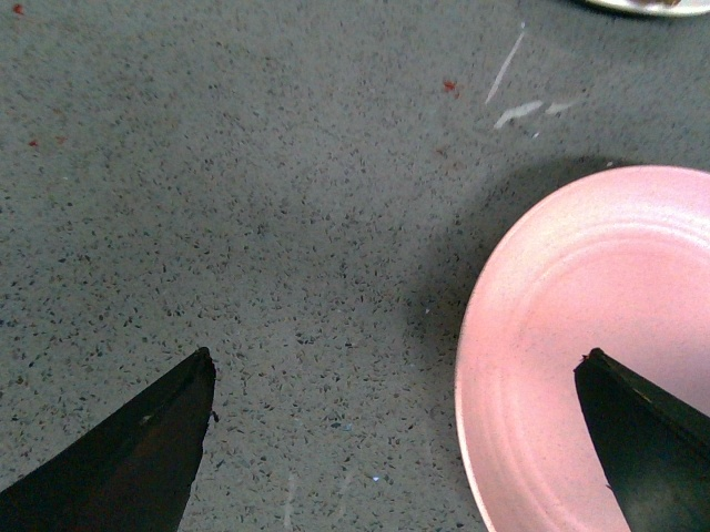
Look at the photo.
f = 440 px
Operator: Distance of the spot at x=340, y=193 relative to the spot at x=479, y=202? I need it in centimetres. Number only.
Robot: 7.5
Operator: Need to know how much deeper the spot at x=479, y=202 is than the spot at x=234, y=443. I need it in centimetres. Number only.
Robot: 4.5
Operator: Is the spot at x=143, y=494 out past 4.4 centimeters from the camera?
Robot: yes
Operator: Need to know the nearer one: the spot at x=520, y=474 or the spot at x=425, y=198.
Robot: spot at x=520, y=474
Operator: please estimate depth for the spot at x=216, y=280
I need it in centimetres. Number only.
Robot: 21.2
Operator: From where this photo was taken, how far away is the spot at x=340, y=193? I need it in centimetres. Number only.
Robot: 23.1
